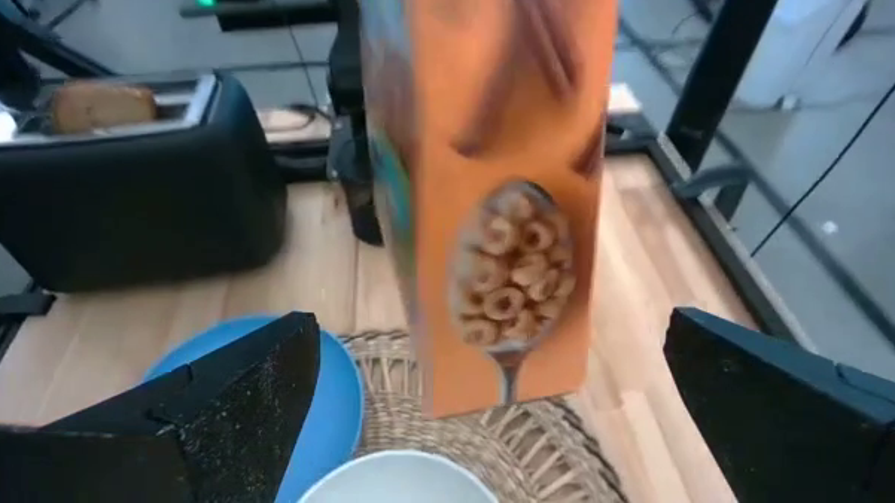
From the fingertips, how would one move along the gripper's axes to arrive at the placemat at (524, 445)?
5 cm to the right, 24 cm down and 21 cm forward from the fingertips.
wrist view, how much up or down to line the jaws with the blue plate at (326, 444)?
It's 22 cm down.
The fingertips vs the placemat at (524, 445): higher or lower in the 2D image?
In the 2D image, the fingertips appear higher than the placemat at (524, 445).
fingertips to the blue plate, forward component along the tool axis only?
I'd say 19 cm.
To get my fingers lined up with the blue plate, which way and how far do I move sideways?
Roughly 11 cm to the left for the blue plate.
